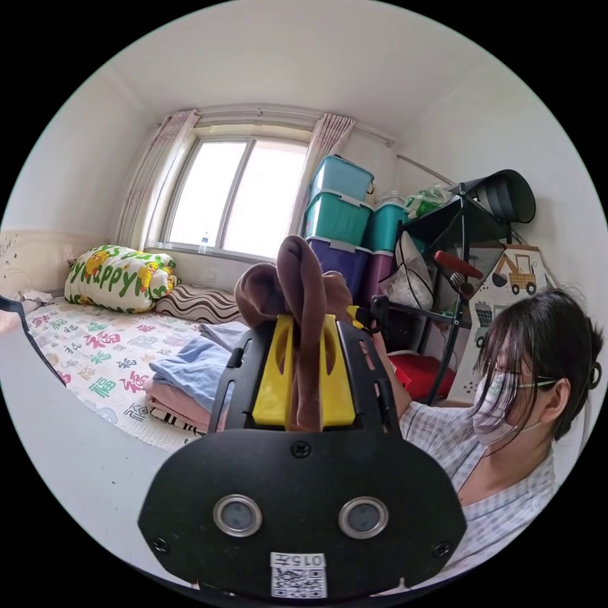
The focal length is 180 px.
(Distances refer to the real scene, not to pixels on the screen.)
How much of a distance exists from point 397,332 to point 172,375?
1.242 meters

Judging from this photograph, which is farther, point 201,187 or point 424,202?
point 201,187

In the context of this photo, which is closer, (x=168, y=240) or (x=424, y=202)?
(x=424, y=202)

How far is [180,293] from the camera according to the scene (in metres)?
1.225

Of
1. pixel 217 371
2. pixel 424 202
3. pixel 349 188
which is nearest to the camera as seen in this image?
pixel 217 371

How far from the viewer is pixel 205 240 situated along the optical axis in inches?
59.31

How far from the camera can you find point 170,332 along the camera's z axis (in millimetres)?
896

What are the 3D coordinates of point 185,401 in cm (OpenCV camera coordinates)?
(-35.9, 27.0, 41.4)

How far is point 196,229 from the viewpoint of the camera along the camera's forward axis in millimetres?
1538

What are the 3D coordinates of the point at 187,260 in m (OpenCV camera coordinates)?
(-1.113, -0.464, 1.419)

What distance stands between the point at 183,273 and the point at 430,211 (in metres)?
1.915

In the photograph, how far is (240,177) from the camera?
148.9 centimetres

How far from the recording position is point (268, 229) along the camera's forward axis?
5.355 feet

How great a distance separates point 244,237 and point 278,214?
1.355 feet

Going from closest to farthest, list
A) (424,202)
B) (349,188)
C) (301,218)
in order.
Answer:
(424,202) < (349,188) < (301,218)

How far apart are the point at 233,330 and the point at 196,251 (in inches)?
42.99

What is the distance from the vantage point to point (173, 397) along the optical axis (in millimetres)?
408

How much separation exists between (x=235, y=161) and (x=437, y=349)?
2533 millimetres

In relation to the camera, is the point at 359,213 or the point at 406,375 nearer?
the point at 406,375

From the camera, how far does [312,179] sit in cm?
127.1

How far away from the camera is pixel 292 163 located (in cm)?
149.9

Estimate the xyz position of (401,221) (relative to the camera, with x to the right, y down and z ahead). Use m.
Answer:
(0.609, -0.564, 0.955)

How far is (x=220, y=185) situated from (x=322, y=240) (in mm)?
1422
